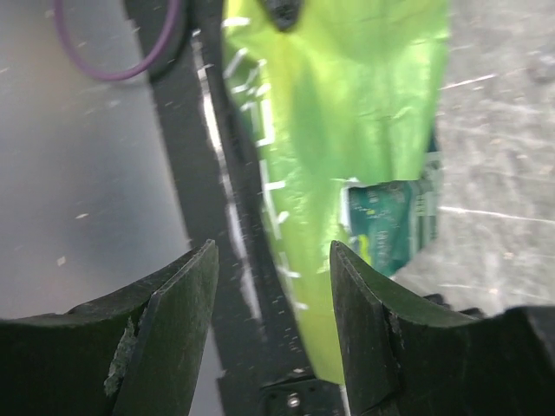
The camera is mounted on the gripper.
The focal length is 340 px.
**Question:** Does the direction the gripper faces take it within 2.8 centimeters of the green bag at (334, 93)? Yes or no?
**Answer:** no

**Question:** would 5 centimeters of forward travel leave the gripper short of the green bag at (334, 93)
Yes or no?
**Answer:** yes

